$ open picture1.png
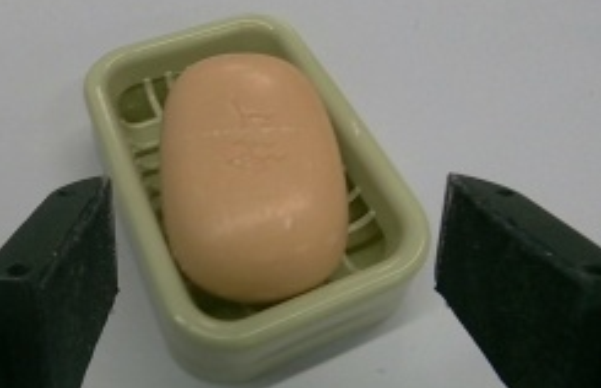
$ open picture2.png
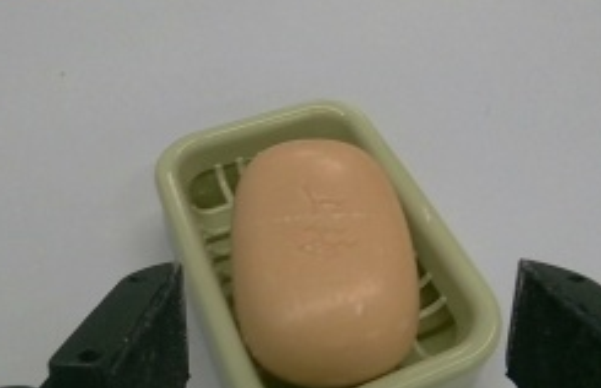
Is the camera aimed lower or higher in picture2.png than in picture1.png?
higher
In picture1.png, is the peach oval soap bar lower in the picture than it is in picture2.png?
no
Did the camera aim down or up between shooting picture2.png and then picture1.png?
down
